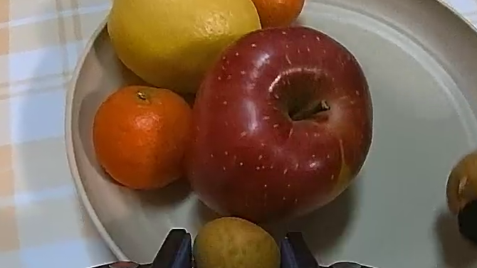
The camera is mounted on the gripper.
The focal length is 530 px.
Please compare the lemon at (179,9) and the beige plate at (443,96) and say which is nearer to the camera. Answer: lemon
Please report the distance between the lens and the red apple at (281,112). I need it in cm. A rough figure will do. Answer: 16
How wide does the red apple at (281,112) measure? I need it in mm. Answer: 58
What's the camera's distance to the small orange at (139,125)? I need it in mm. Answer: 183
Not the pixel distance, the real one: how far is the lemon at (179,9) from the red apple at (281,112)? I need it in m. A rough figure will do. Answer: 0.06
